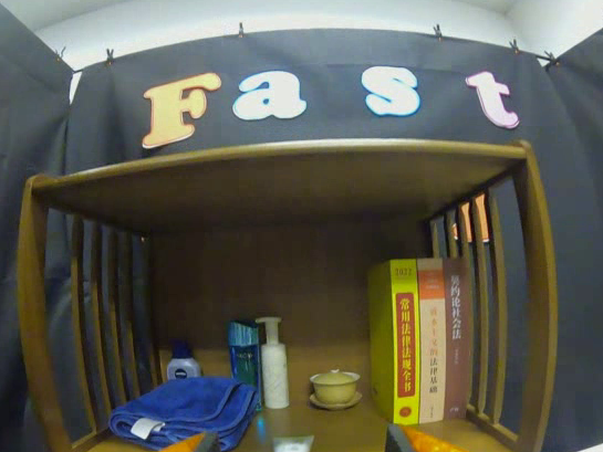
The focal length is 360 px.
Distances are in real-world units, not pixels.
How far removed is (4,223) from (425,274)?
1.05 m

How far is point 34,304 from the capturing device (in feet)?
1.16

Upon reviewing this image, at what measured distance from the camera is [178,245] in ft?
2.39

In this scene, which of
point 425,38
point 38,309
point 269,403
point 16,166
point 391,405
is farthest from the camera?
point 425,38

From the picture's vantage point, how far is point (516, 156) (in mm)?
373

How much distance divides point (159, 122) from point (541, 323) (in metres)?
1.06

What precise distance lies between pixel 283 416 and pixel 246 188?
451 millimetres

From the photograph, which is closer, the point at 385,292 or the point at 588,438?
the point at 385,292

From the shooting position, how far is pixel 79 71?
42.57 inches

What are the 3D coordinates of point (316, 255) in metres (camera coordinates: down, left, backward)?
(0.067, -0.031, -0.717)

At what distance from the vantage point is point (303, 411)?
0.58 meters

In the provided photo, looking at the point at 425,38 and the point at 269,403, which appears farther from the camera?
the point at 425,38

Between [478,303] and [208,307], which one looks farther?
[208,307]

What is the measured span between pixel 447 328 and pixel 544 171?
28.33 inches

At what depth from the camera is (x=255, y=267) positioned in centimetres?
71.4

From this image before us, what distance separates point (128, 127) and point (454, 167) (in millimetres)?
944

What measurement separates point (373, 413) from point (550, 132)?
104.1cm

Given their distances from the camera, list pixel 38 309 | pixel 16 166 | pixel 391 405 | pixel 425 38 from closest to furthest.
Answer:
1. pixel 38 309
2. pixel 391 405
3. pixel 16 166
4. pixel 425 38

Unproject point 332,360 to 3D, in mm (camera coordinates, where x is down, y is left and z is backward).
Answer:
(303, -62, -667)

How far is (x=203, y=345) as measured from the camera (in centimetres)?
67.8

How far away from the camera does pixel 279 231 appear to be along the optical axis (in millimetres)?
730

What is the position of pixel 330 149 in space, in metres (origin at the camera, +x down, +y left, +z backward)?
(-0.094, -0.030, -0.378)

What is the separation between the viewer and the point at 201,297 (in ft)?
2.30
